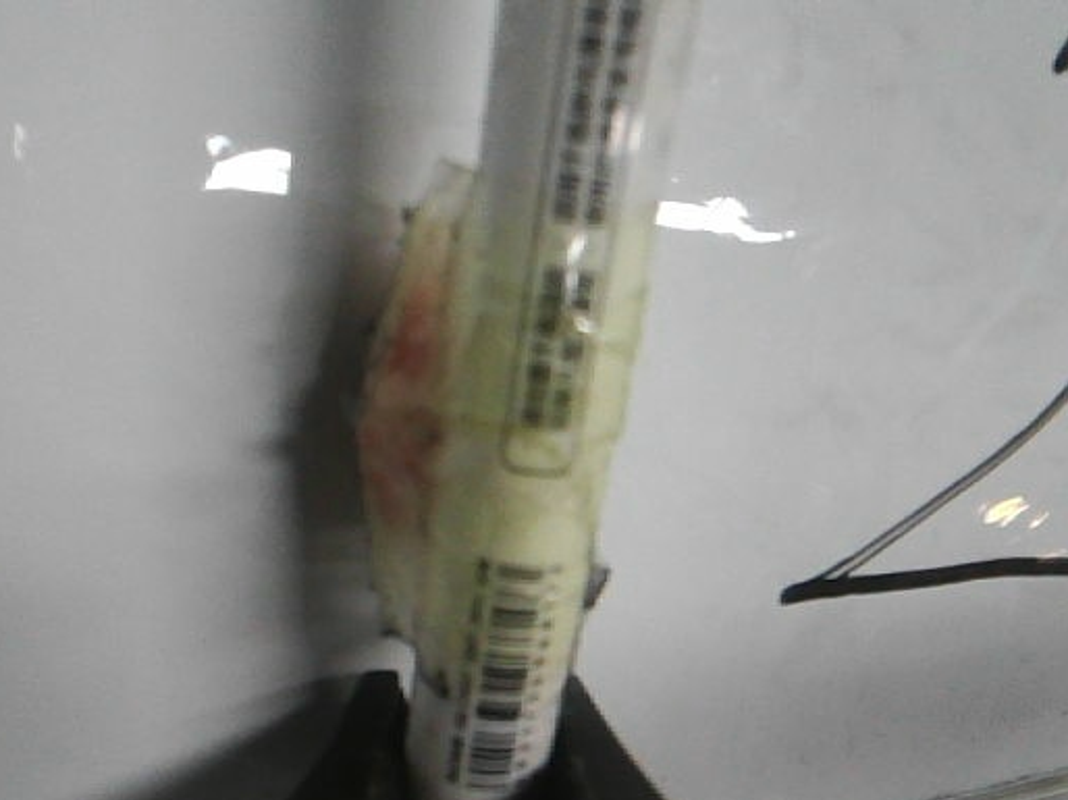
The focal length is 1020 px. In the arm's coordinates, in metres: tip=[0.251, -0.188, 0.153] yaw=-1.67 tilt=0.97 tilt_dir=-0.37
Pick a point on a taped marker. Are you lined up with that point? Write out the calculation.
Taped marker: pixel (539, 397)
Where the gripper would land, going straight down: (469, 748)
Offset right in the image ≈ -0.019 m (as if seen from straight overhead; perspective puts the point's pixel right of the landing spot)
Offset up in the image ≈ 0.008 m
Image right, in the arm's axes = (cos(yaw), sin(yaw)) = (cos(-1.67), sin(-1.67)) = (-0.099, -0.995)
Image up, in the arm's axes = (-sin(yaw), cos(yaw)) = (0.995, -0.099)
Move = offset right × image right + offset up × image up = -0.019 × (-0.099, -0.995) + 0.008 × (0.995, -0.099) = (0.010, 0.018) m
Goal = tip + move = (0.251, -0.188) + (0.010, 0.018) = (0.261, -0.170) m
Length of the move = √(0.010² + 0.018²) = 0.021 m
Lined up (within 0.02 m)? 0.021 ≥ 0.02, so no
